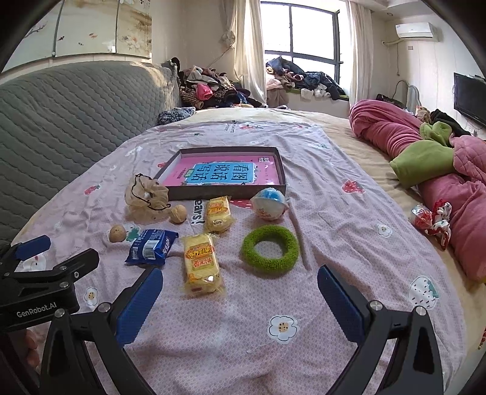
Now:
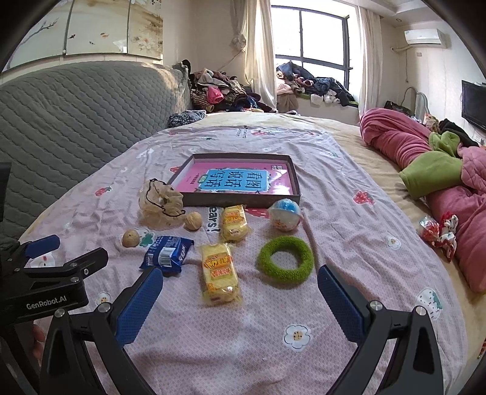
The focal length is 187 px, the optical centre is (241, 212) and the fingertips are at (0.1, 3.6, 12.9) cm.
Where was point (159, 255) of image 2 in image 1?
[143, 248]
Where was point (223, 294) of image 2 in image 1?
[205, 284]
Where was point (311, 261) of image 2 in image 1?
[296, 250]
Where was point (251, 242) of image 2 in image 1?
[235, 233]
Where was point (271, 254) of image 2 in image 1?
[254, 244]
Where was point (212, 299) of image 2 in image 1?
[194, 290]
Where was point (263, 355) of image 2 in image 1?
[247, 347]
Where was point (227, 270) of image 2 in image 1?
[208, 260]
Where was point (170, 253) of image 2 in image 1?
[154, 245]
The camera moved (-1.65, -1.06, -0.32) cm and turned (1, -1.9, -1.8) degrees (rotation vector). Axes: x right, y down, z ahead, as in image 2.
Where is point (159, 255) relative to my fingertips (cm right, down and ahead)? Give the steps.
Match in image 1: (143, 248)
Lens distortion: too large to triangulate
Estimated depth: about 25.2 cm
Right of the camera: about -12.2 cm
Down from the camera: about 6.4 cm
From the fingertips = (right, down, depth) - fingertips = (-12.2, 6.4, 25.2) - (0.1, 3.6, 12.9) = (-12.3, 2.8, 12.3) cm
Between the fingers? no
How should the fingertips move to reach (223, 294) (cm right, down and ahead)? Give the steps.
Match in image 1: (205, 284)
Lens distortion: too large to triangulate
Estimated depth: about 19.5 cm
Right of the camera: about -2.0 cm
Down from the camera: about 9.2 cm
From the fingertips = (right, down, depth) - fingertips = (-2.0, 9.2, 19.5) - (0.1, 3.6, 12.9) = (-2.1, 5.6, 6.6) cm
Between the fingers? no
